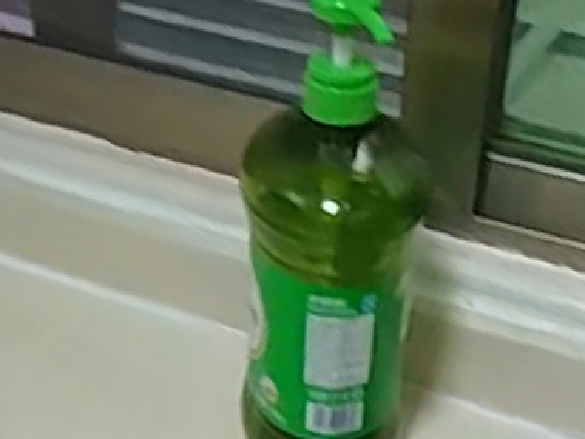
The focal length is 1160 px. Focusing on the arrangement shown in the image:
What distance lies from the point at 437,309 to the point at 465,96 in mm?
125

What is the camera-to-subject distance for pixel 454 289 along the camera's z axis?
27.21 inches

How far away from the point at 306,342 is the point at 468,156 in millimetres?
169

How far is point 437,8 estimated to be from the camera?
2.134 feet

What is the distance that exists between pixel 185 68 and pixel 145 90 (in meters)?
0.27

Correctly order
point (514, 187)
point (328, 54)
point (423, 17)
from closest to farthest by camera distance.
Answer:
point (328, 54), point (423, 17), point (514, 187)

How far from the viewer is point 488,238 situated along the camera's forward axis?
2.315 feet

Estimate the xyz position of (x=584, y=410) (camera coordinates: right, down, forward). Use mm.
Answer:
(171, 111, 666)

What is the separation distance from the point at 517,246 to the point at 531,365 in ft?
0.27

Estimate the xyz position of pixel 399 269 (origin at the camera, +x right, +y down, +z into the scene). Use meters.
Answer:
(0.053, 0.025, 0.580)

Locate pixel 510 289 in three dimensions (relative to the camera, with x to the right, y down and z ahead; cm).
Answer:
(13.0, 4.2, 68.8)

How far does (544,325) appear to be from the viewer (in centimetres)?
68.0

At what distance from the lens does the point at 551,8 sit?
1.06 m

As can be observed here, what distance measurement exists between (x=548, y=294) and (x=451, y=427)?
98 millimetres

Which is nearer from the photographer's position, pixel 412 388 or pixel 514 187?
pixel 412 388

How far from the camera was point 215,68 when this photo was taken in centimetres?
88.4

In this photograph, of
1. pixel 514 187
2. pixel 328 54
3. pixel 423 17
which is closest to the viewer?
pixel 328 54

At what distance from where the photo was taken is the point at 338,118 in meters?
0.57

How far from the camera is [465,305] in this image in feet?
2.26

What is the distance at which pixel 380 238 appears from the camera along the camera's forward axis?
568 mm

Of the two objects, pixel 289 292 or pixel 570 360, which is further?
pixel 570 360

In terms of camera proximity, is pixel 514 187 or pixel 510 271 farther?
pixel 514 187

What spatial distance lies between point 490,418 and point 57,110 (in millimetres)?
592
